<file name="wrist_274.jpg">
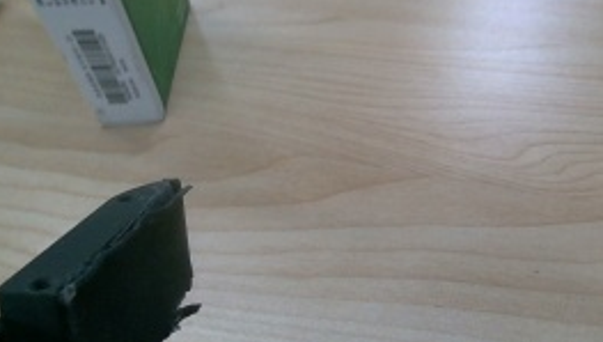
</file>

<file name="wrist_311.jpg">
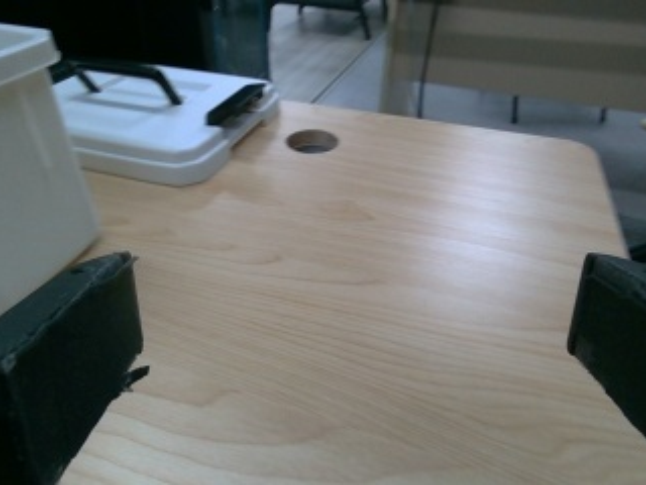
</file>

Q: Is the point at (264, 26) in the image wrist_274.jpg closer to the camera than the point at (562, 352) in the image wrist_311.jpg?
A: nope
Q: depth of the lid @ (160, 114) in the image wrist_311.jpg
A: 15.1 inches
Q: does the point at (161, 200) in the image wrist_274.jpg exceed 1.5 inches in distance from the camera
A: yep
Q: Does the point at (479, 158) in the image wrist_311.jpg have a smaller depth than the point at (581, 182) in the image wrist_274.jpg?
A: nope
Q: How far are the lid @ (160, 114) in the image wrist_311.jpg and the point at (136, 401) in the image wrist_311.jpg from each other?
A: 10.5 inches
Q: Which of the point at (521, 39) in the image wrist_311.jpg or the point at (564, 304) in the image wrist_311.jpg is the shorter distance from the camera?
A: the point at (564, 304) in the image wrist_311.jpg
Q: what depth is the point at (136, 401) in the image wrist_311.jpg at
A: 7.9 inches
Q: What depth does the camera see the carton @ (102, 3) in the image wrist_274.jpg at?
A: 7.3 inches
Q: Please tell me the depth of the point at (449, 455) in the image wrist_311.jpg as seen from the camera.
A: 7.3 inches
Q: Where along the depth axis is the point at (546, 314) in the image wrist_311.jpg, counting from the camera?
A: 9.7 inches
